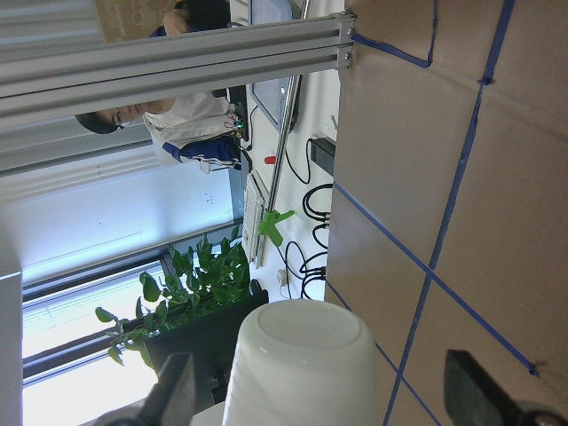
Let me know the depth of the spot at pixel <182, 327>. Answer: I'd estimate 38.3 inches.
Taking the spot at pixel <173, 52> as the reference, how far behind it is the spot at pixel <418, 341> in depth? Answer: I'd say 6.3 inches.
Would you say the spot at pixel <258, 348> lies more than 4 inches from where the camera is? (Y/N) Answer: Y
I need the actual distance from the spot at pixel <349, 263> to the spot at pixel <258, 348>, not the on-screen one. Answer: Best guess: 23.2 inches.
